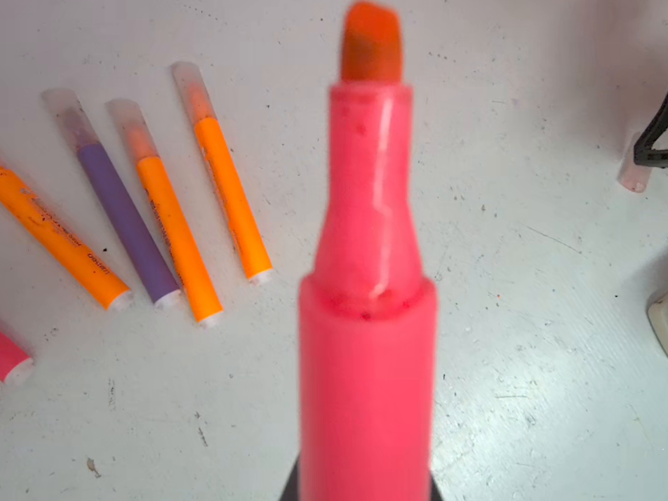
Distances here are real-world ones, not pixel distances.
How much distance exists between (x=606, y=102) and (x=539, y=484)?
0.830 ft

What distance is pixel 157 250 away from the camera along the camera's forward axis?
0.904 ft

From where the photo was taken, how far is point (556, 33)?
337mm

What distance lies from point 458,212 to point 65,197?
24.0cm

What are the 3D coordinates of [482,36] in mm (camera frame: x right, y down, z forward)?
(109, -147, 329)

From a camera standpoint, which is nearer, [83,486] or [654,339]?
[83,486]

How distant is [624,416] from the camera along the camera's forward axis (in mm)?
309

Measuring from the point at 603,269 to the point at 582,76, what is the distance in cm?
13.4

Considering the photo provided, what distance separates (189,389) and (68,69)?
194 mm

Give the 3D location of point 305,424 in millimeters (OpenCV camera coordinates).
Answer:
(-3, 17, 52)

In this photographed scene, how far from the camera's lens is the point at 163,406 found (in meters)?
0.27

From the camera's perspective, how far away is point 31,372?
26.5cm

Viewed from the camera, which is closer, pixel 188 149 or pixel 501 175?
pixel 188 149

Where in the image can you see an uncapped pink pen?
(363, 350)

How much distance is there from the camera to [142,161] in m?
0.28

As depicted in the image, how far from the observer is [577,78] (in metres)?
0.34

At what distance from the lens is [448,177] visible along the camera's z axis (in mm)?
312
